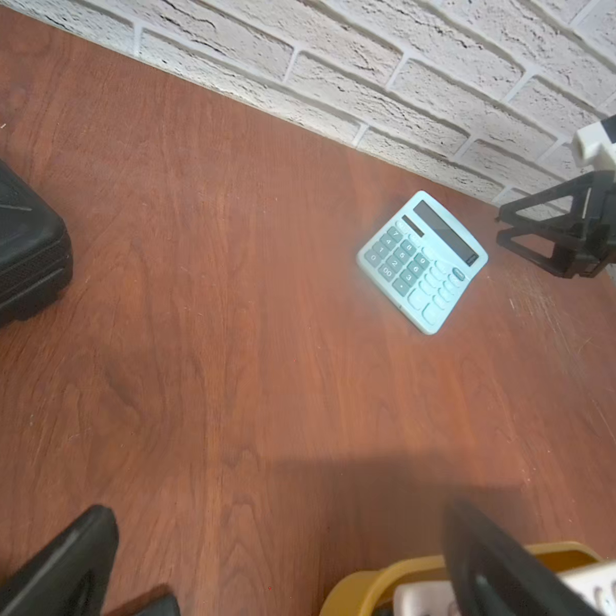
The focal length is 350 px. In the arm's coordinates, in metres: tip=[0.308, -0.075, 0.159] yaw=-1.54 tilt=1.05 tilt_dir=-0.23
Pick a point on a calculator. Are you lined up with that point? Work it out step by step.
Calculator: at (424, 257)
Going straight down, the gripper lands at: (182, 523)
Gap right in the image ≈ 0.241 m
Gap up in the image ≈ 0.257 m
Image right, in the arm's axes = (cos(yaw), sin(yaw)) = (cos(-1.54), sin(-1.54)) = (0.031, -1.000)
Image up, in the arm's axes = (-sin(yaw), cos(yaw)) = (1.000, 0.031)
Move = gap right × image right + gap up × image up = 0.241 × (0.031, -1.000) + 0.257 × (1.000, 0.031) = (0.264, -0.233) m
Goal = tip + move = (0.308, -0.075) + (0.264, -0.233) = (0.572, -0.308) m
Length of the move = √(0.264² + (-0.233)²) = 0.352 m
Lined up (within 0.02 m)? 0.352 ≥ 0.02, so no
